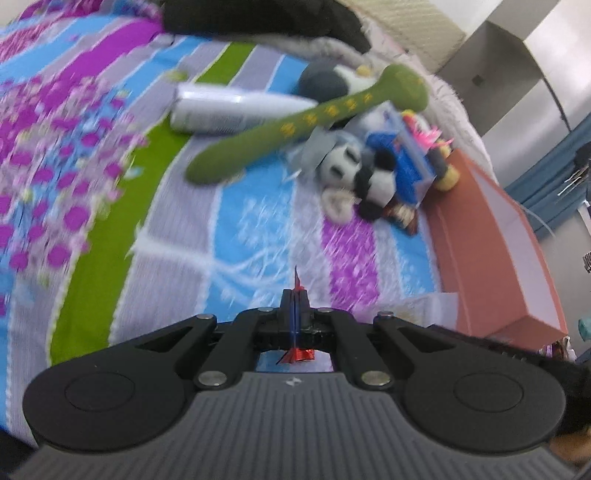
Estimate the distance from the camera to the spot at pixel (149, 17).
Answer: 15.6 inches
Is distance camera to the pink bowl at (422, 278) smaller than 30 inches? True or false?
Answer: not in the image
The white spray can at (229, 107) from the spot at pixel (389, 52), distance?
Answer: 39.5 inches
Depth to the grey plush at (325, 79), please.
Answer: 15.5 inches
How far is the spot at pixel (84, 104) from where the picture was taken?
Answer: 9.2 inches
